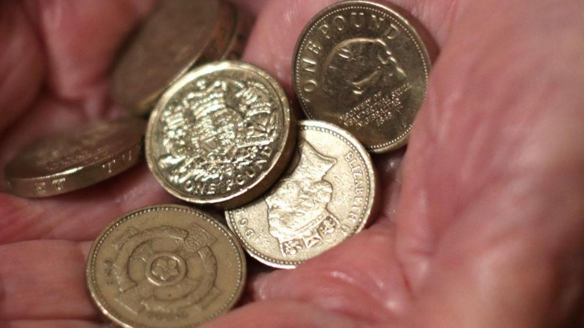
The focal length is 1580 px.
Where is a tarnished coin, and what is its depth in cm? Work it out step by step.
Position in the image: (165, 269)
Opposite edges: (86, 276), (242, 264)
Span in the image = sqrt((242 - 86)^2 + (276 - 264)^2) = 156 px
True span ≈ 2.3 cm
Distance = focal length * true span / span in the image = 1580 * 2.3 / 156 = 23.3 cm
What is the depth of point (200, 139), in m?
0.24
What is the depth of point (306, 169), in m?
0.24
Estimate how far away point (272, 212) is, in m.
0.24
